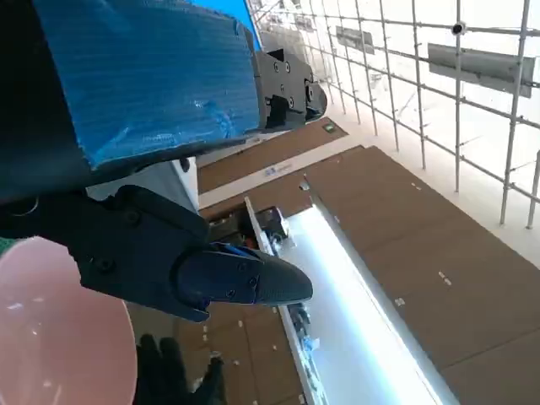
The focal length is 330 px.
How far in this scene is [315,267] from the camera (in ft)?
8.837

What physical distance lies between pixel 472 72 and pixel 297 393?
8.202 ft

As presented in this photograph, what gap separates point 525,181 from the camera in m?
2.375

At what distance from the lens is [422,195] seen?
269.4 cm

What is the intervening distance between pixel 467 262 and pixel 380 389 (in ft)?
3.118

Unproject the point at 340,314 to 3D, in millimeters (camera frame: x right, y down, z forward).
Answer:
(497, 762, 2291)

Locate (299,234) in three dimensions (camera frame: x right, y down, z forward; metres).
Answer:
(0.277, 0.271, 3.043)

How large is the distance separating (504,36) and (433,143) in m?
1.083

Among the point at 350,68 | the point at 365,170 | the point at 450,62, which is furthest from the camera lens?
the point at 350,68

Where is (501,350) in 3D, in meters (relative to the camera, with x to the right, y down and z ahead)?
(1.165, 0.731, 1.640)

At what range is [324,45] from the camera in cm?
432.6

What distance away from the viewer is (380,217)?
2.643 metres

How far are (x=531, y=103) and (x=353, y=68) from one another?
2.192 meters

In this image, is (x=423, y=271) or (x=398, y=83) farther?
(x=398, y=83)

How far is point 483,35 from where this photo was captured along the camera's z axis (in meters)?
2.283

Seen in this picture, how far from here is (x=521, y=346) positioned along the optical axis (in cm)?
163.0

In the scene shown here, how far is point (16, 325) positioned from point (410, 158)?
3.535 meters

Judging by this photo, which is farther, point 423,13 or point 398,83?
point 398,83

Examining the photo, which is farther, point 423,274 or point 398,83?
point 398,83

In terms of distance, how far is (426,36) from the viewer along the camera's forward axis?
9.067 feet

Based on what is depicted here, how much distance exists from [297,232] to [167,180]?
2.147 meters

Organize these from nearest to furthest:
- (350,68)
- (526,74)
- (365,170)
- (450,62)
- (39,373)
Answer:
1. (39,373)
2. (526,74)
3. (450,62)
4. (365,170)
5. (350,68)

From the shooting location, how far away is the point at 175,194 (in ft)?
3.421
